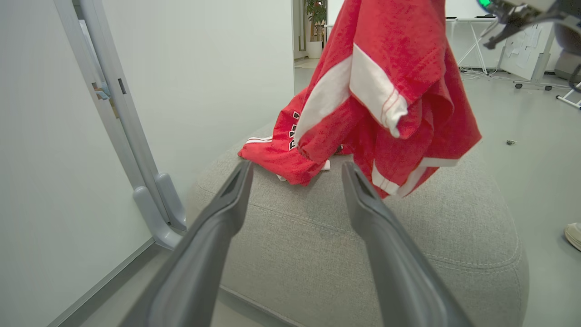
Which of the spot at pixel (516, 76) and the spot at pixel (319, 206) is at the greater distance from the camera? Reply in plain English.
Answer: Looks like the spot at pixel (516, 76).
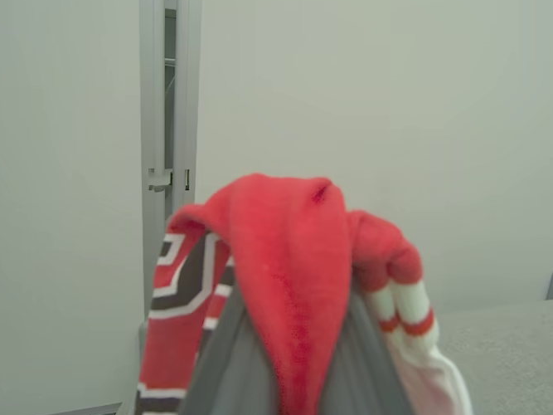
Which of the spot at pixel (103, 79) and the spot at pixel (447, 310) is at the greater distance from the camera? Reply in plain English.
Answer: Looks like the spot at pixel (447, 310).
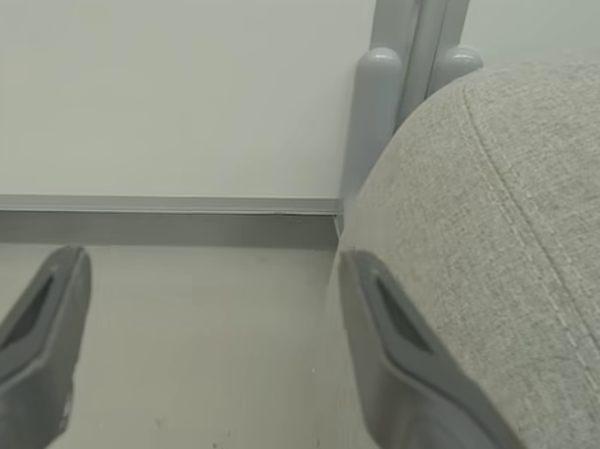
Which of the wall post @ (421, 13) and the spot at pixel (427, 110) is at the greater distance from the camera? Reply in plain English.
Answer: Looks like the wall post @ (421, 13).
